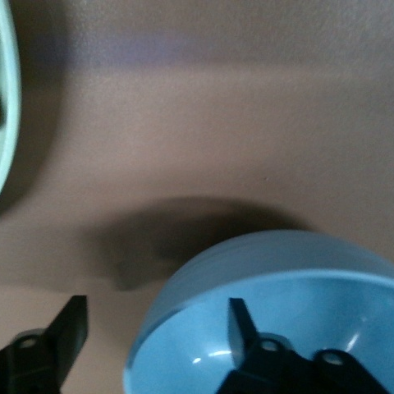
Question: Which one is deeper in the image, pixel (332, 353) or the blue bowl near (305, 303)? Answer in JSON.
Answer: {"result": "blue bowl near (305, 303)"}

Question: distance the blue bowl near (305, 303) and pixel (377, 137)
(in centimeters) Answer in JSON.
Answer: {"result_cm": 9.0}

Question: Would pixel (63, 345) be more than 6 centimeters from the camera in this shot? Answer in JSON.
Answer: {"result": true}

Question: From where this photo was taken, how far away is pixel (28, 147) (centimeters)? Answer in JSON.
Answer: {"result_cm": 13.2}

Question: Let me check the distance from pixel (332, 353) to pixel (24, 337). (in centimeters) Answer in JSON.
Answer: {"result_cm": 10.6}

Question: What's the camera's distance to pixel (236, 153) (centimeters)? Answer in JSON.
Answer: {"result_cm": 13.8}

